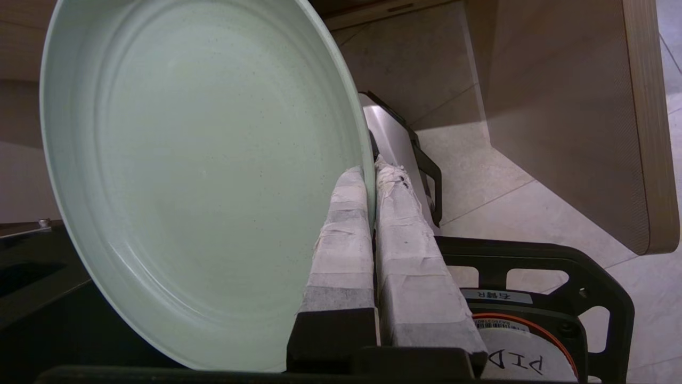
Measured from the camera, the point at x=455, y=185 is 111 centimeters away.
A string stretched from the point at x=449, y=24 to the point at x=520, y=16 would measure 68 centimeters.
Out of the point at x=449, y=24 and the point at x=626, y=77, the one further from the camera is the point at x=449, y=24.
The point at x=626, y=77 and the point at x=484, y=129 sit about 88 centimeters from each other.
